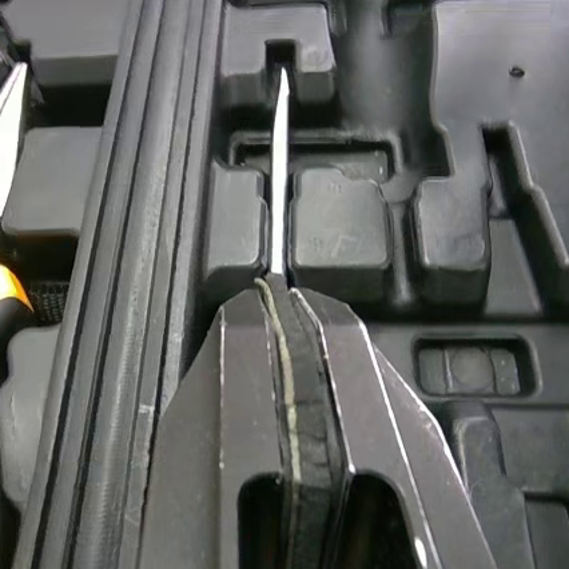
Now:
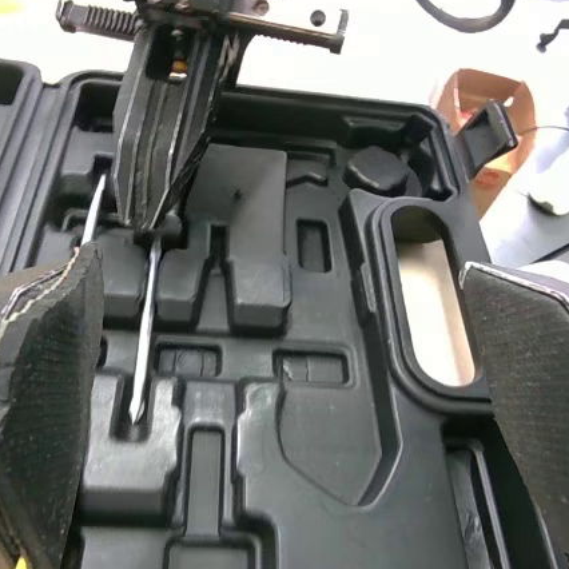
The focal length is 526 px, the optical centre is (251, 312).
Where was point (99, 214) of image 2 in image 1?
[289, 136]
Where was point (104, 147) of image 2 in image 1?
[277, 28]
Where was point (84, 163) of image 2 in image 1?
[252, 56]
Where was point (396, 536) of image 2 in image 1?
out of view
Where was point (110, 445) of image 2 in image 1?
hidden
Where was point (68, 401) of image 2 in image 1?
on the gripper
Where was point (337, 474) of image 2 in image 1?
out of view
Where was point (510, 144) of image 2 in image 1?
out of view
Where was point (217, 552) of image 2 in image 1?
out of view
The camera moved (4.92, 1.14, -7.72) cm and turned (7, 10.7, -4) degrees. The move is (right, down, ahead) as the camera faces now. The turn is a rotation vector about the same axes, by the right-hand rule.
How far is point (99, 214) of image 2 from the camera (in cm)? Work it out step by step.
Same point in image 1: (289, 136)
Lens distortion: small
Corrected for the turn = (289, 136) rotated by (-7, -10.7, 4) degrees = (200, 204)
Disparity in x = 200 − 99 = 101 px
Pixels from centre = 200 − 251 = -51 px
Depth = (focal length × move right − pixels from centre × move ahead) / disparity = (526 × 4.92 − (-51) × (-7.72)) / 101 = (2587.92 − 393.72) / 101 = 2194.2 / 101 = 21.7 cm
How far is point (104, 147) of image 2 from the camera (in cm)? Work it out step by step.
Same point in image 1: (277, 28)
Lens distortion: small
Corrected for the turn = (277, 28) rotated by (-7, -10.7, 4) degrees = (196, 104)
Disparity in x = 196 − 104 = 92 px
Pixels from centre = 196 − 251 = -55 px
Depth = (focal length × move right − pixels from centre × move ahead) / disparity = (526 × 4.92 − (-55) × (-7.72)) / 92 = (2587.92 − 424.6) / 92 = 2163.32 / 92 = 23.5 cm
